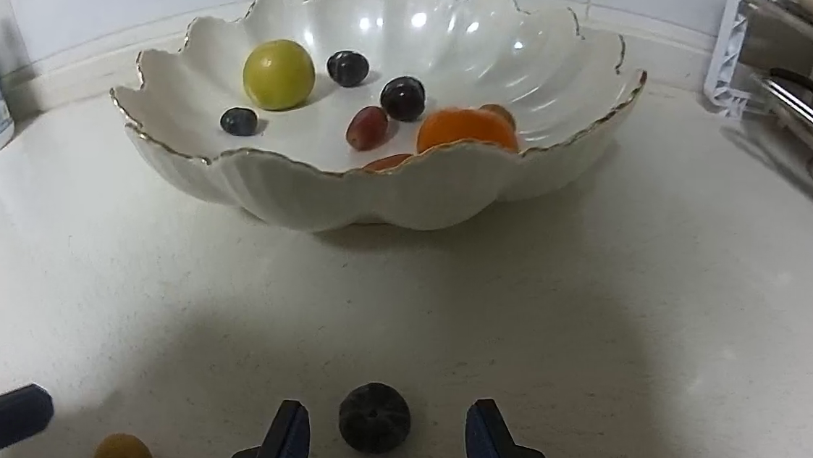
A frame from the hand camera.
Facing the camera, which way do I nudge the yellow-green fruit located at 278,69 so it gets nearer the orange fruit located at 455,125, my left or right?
Left.
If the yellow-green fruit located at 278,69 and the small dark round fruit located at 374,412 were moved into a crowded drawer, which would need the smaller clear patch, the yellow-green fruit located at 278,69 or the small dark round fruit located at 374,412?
The small dark round fruit.
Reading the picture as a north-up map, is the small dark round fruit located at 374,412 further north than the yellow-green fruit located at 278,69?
No.
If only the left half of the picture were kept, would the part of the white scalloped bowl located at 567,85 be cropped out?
Yes.
